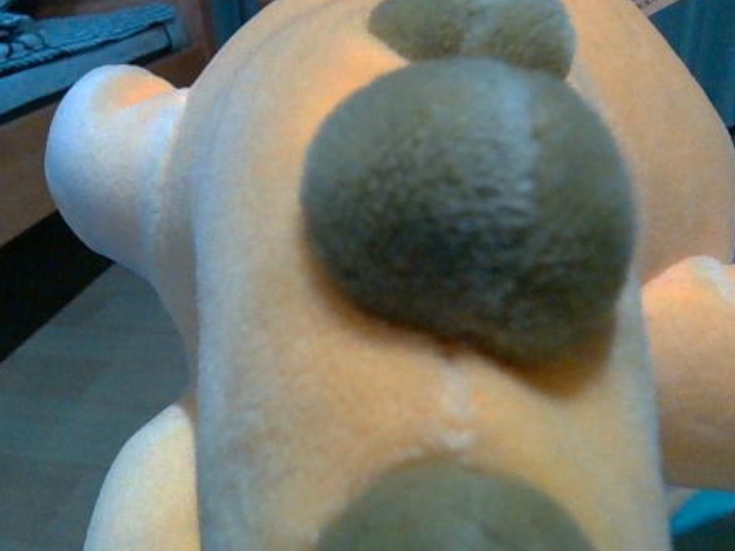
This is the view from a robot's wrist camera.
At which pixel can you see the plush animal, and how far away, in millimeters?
(451, 326), 67 millimeters
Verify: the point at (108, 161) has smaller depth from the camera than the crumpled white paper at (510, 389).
not visible
